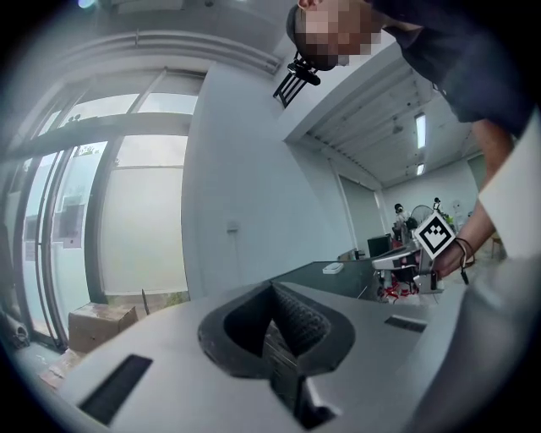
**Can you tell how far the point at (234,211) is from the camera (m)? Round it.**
1.08 m.

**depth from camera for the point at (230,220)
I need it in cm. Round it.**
104 cm.

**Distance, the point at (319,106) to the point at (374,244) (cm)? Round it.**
262 cm.

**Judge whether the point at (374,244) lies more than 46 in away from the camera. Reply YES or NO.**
YES.

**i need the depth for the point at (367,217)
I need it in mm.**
3187 mm.

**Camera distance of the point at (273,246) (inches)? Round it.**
47 in.

